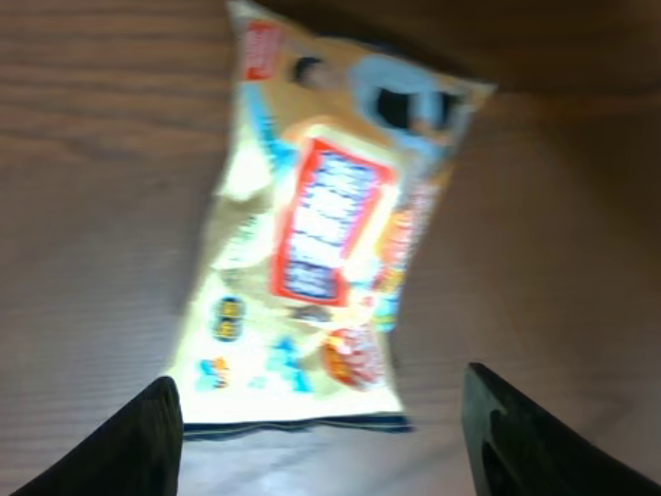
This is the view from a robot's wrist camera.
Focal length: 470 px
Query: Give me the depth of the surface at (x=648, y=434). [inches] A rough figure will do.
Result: About 12 inches.
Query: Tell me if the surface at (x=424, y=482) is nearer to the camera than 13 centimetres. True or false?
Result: False
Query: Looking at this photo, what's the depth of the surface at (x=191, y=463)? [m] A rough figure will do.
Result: 0.27 metres from the camera.
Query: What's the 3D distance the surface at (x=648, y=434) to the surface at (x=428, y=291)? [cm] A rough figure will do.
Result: I get 18 centimetres.
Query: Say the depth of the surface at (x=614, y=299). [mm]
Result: Close to 294 millimetres.
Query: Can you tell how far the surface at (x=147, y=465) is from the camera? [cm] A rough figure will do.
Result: Looks like 8 centimetres.
